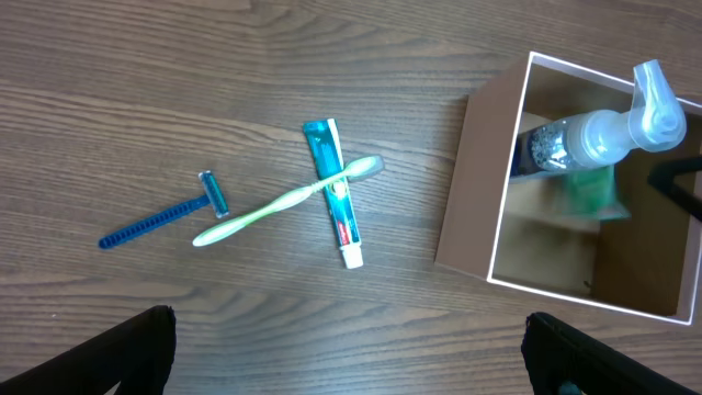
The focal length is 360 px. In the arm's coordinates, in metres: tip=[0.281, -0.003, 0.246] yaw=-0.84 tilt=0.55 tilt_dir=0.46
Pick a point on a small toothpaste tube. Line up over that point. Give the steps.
Small toothpaste tube: at (320, 131)
Spot straight below the gripper: (307, 251)
Error right in the picture ≈ 0.011 m
Error up in the picture ≈ 0.117 m
Picture right, in the arm's axes = (cos(yaw), sin(yaw)) = (cos(-0.84), sin(-0.84)) = (0.667, -0.745)
Picture up, in the arm's axes = (-sin(yaw), cos(yaw)) = (0.745, 0.667)
Move = error right × picture right + error up × picture up = 0.011 × (0.667, -0.745) + 0.117 × (0.745, 0.667) = (0.095, 0.070) m
Target = tip + move = (0.281, -0.003) + (0.095, 0.070) = (0.376, 0.067) m
Length of the move = √(0.095² + 0.070²) = 0.118 m
Lined up before the move (within 0.02 m)? 0.118 ≥ 0.02, so no
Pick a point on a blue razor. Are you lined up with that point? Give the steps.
Blue razor: at (127, 234)
Spot straight below the gripper: (307, 251)
Error right in the picture ≈ -0.159 m
Error up in the picture ≈ 0.015 m
Picture right, in the arm's axes = (cos(yaw), sin(yaw)) = (cos(-0.84), sin(-0.84)) = (0.667, -0.745)
Picture up, in the arm's axes = (-sin(yaw), cos(yaw)) = (0.745, 0.667)
Move = error right × picture right + error up × picture up = -0.159 × (0.667, -0.745) + 0.015 × (0.745, 0.667) = (-0.095, 0.128) m
Target = tip + move = (0.281, -0.003) + (-0.095, 0.128) = (0.186, 0.125) m
Length of the move = √((-0.095)² + 0.128²) = 0.159 m
Lined up (within 0.02 m)? 0.159 ≥ 0.02, so no
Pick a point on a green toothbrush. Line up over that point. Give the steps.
Green toothbrush: at (366, 166)
Spot straight below the gripper: (307, 251)
Error right in the picture ≈ 0.055 m
Error up in the picture ≈ 0.082 m
Picture right, in the arm's axes = (cos(yaw), sin(yaw)) = (cos(-0.84), sin(-0.84)) = (0.667, -0.745)
Picture up, in the arm's axes = (-sin(yaw), cos(yaw)) = (0.745, 0.667)
Move = error right × picture right + error up × picture up = 0.055 × (0.667, -0.745) + 0.082 × (0.745, 0.667) = (0.098, 0.014) m
Target = tip + move = (0.281, -0.003) + (0.098, 0.014) = (0.379, 0.011) m
Length of the move = √(0.098² + 0.014²) = 0.099 m
Lined up before the move (within 0.02 m)? 0.099 ≥ 0.02, so no
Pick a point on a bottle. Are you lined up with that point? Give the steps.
Bottle: at (588, 140)
Spot straight below the gripper: (307, 251)
Error right in the picture ≈ 0.191 m
Error up in the picture ≈ 0.088 m
Picture right, in the arm's axes = (cos(yaw), sin(yaw)) = (cos(-0.84), sin(-0.84)) = (0.667, -0.745)
Picture up, in the arm's axes = (-sin(yaw), cos(yaw)) = (0.745, 0.667)
Move = error right × picture right + error up × picture up = 0.191 × (0.667, -0.745) + 0.088 × (0.745, 0.667) = (0.193, -0.084) m
Target = tip + move = (0.281, -0.003) + (0.193, -0.084) = (0.474, -0.087) m
Length of the move = √(0.193² + (-0.084)²) = 0.210 m
Lined up (within 0.02 m)? 0.210 ≥ 0.02, so no
